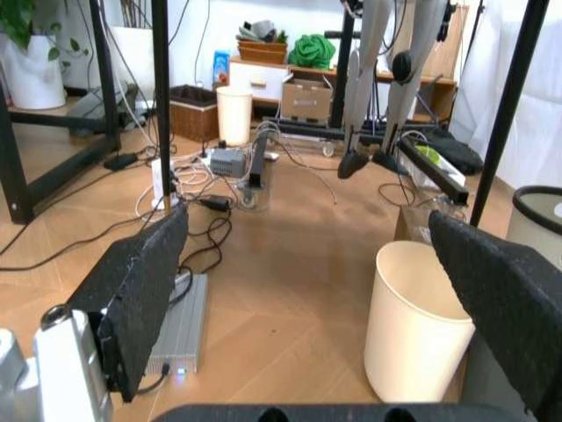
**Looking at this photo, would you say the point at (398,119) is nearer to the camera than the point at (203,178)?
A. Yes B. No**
A

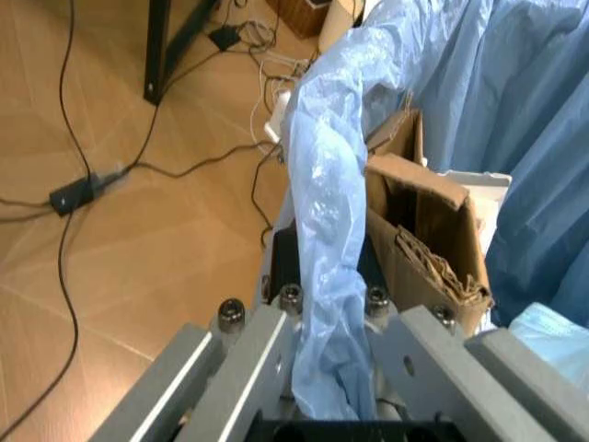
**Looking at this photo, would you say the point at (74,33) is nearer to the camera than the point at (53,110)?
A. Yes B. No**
B

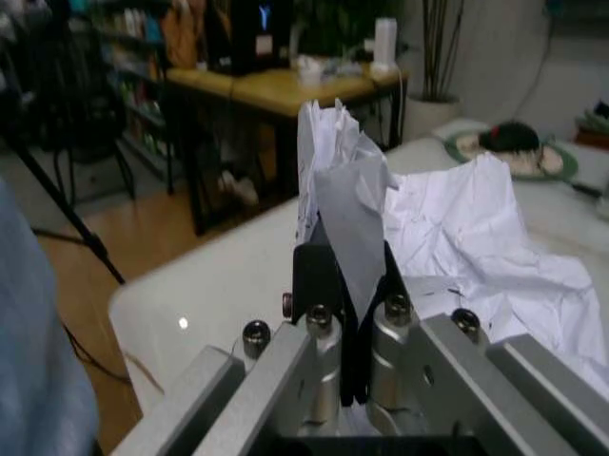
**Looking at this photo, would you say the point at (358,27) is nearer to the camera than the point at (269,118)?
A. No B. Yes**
A

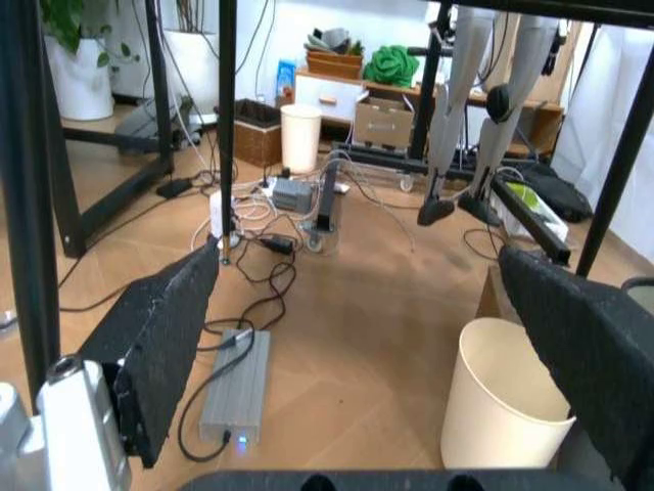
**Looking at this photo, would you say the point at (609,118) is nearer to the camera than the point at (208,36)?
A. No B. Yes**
B

